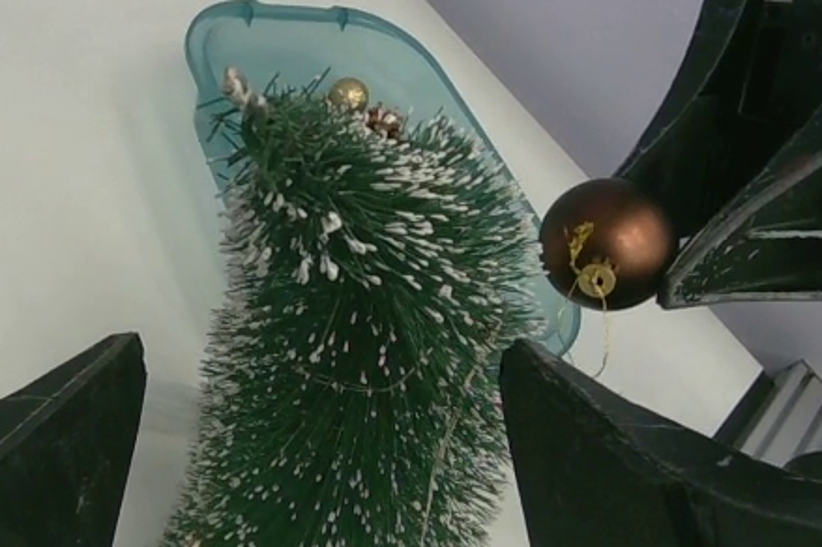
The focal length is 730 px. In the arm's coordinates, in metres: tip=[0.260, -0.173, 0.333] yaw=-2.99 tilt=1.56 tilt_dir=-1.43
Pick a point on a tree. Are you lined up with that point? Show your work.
Tree: pixel (347, 473)
Where the gripper would land if lowered vertically: (317, 357)
Error right in the image ≈ 0.025 m
Error up in the image ≈ -0.005 m
Image right, in the arm's axes = (cos(yaw), sin(yaw)) = (cos(-2.99), sin(-2.99)) = (-0.989, -0.151)
Image up, in the arm's axes = (-sin(yaw), cos(yaw)) = (0.151, -0.989)
Move = error right × image right + error up × image up = 0.025 × (-0.989, -0.151) + (-0.005) × (0.151, -0.989) = (-0.025, 0.001) m
Goal = tip + move = (0.260, -0.173) + (-0.025, 0.001) = (0.235, -0.172) m
Length of the move = √((-0.025)² + 0.001²) = 0.025 m
Lined up (within 0.02 m)? 0.025 ≥ 0.02, so no
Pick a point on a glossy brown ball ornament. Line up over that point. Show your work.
Glossy brown ball ornament: pixel (609, 244)
Where the gripper would land if lowered vertically: (317, 357)
Error right in the image ≈ 0.109 m
Error up in the image ≈ 0.077 m
Image right, in the arm's axes = (cos(yaw), sin(yaw)) = (cos(-2.99), sin(-2.99)) = (-0.989, -0.151)
Image up, in the arm's axes = (-sin(yaw), cos(yaw)) = (0.151, -0.989)
Move = error right × image right + error up × image up = 0.109 × (-0.989, -0.151) + 0.077 × (0.151, -0.989) = (-0.096, -0.093) m
Goal = tip + move = (0.260, -0.173) + (-0.096, -0.093) = (0.164, -0.266) m
Length of the move = √((-0.096)² + (-0.093)²) = 0.134 m
Lined up before moving (within 0.02 m)? 0.134 ≥ 0.02, so no
